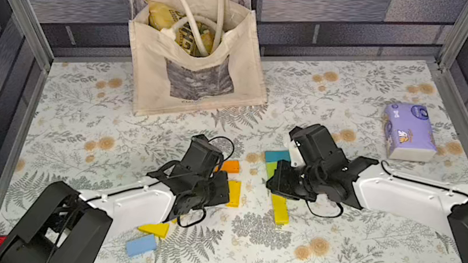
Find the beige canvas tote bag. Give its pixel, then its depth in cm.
(194, 33), 97.5 cm
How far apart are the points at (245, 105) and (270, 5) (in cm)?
28.0
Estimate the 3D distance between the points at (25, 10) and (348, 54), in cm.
92.6
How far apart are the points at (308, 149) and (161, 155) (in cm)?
42.6
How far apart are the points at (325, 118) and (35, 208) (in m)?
0.786
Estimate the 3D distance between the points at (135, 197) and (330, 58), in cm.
86.6
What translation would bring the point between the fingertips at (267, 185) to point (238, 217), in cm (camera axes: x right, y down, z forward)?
-6.4, 7.4, 1.0
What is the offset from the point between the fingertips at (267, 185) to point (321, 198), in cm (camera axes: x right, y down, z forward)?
12.7, 4.0, 4.1
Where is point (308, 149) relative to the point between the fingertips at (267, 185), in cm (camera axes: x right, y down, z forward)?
5.6, -9.9, -17.0
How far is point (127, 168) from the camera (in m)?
1.007
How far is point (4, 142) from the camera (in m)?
1.065
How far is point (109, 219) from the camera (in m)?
0.495
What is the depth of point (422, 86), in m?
1.180
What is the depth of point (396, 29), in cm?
120.7
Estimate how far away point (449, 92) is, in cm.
121.0
